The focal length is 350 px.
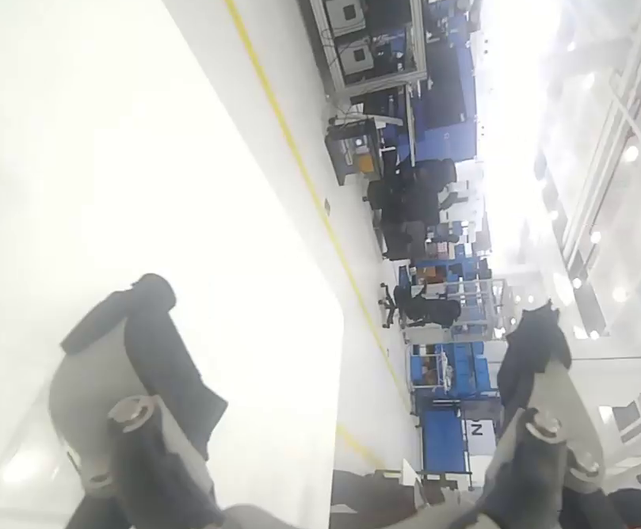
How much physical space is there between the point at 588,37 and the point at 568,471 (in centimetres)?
734.4

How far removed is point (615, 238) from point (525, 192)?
161.1 centimetres

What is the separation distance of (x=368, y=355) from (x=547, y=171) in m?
5.195

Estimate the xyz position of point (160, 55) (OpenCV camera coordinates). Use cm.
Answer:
(-17.1, -22.4, 43.6)

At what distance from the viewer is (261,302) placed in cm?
56.4

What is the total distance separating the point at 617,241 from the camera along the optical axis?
5.138 metres

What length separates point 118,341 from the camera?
94 millimetres

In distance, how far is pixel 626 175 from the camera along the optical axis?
5.039 metres

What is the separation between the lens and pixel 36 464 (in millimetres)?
248

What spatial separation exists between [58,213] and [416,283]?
223.83 inches

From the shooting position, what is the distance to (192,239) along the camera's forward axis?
1.428 ft

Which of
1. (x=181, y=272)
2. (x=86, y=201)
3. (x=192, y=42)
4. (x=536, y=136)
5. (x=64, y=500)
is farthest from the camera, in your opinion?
(x=536, y=136)

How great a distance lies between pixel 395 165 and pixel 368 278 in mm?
1367

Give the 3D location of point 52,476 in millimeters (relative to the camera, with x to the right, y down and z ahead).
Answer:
(-188, 152, 254)

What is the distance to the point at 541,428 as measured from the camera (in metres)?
0.073

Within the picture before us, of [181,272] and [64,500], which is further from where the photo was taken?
[181,272]

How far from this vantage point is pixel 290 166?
248.6 centimetres

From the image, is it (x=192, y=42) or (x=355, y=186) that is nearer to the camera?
(x=192, y=42)

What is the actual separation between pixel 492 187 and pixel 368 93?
3.568 metres

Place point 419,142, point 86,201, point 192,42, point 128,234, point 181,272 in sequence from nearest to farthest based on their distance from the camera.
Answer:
point 86,201, point 128,234, point 181,272, point 192,42, point 419,142

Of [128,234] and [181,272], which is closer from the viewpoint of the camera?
[128,234]

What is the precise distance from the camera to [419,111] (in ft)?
11.383

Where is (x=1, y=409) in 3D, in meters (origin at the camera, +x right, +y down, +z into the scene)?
(-0.201, 0.094, 0.237)
